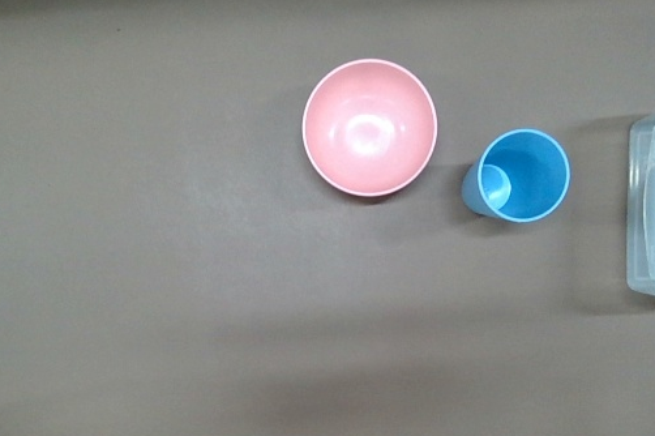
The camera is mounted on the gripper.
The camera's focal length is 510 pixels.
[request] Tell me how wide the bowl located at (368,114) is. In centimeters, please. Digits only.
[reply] 13.6
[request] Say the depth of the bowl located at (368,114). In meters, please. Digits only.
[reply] 0.547
